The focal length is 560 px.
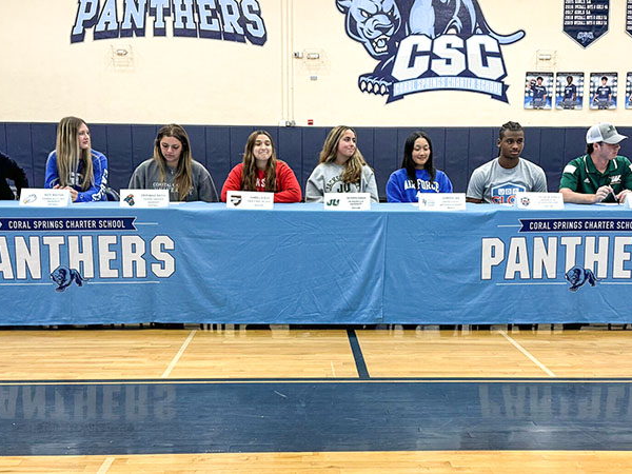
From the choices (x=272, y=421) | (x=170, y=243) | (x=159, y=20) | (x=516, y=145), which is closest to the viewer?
(x=272, y=421)

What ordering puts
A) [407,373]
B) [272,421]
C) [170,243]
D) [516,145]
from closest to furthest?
[272,421], [407,373], [170,243], [516,145]

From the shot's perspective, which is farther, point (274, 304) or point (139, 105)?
point (139, 105)

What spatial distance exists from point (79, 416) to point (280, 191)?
2070 millimetres

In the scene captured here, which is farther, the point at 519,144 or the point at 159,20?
the point at 159,20

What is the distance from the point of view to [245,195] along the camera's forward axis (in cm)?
319

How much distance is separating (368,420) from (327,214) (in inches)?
52.6

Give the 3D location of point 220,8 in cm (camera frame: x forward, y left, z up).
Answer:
(675, 115, 275)

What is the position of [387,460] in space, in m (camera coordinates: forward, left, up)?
(1.81, -0.23, -0.73)

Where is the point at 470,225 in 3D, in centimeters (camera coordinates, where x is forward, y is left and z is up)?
(312, -87, 6)

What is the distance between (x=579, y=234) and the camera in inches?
123

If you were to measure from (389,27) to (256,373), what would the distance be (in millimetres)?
5462

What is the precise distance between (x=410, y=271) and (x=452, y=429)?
48.5 inches

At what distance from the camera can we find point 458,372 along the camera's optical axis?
2622mm

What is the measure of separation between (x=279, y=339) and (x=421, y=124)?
4.66 metres

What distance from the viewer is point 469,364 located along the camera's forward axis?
8.93 feet

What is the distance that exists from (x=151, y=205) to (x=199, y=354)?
0.89 meters

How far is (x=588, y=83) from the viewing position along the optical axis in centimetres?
686

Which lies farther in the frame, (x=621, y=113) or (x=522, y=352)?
(x=621, y=113)

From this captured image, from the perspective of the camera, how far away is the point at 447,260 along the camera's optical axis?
10.3 feet

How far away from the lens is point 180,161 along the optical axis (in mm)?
3742

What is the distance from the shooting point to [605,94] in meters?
6.86

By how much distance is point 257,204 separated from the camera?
3201 millimetres
